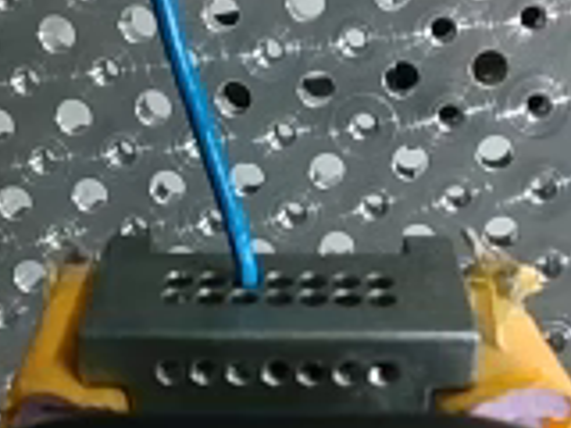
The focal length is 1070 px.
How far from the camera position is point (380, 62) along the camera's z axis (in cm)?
25.0

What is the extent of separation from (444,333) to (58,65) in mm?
168

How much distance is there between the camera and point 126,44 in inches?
10.05

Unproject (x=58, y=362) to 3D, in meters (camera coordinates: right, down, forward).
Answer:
(-0.025, 0.017, 0.119)

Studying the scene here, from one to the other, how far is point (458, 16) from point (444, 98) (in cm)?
1.9

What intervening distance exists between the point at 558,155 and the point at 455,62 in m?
0.03

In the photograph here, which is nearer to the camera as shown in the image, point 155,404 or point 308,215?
point 155,404

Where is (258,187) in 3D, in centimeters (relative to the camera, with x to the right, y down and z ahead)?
(-0.7, -0.7, 26.4)

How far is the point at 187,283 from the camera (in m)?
0.12

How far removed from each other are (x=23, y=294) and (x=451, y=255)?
175 millimetres

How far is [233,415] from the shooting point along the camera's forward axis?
0.09 m

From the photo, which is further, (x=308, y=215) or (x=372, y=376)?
(x=308, y=215)

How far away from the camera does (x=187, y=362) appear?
0.381 feet

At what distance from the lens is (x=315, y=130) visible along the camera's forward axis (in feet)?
0.84

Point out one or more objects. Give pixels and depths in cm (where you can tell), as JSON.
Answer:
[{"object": "blue cable", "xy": [169, 16]}, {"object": "black connector", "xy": [269, 326], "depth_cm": 11.6}]

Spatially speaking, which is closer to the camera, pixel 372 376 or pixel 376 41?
pixel 372 376

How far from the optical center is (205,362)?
0.12 metres

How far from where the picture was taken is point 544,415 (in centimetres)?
11.9
